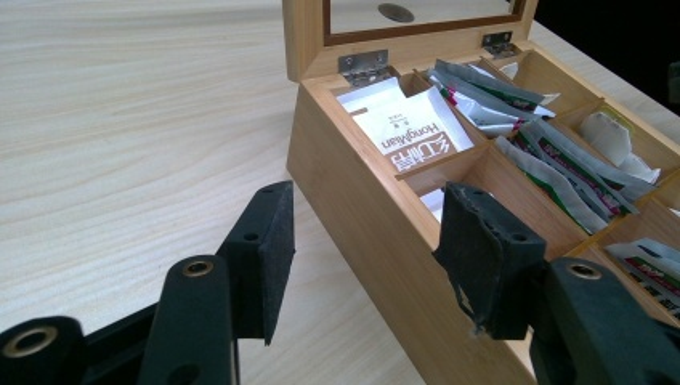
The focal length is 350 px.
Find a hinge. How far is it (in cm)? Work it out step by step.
Location: (361, 68)
Edges: (362, 53), (366, 84)
Apparent size = √((366 − 362)² + (84 − 53)²) = 31 px
Physical size ≈ 2.0 cm
Distance from the camera = focal length × physical size / apparent size = 350 × 2.0 / 31 = 22.6 cm
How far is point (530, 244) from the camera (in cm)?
7.1
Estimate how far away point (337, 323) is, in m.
0.19
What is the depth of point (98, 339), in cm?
6.1
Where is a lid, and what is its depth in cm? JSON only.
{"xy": [419, 28], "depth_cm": 23.3}
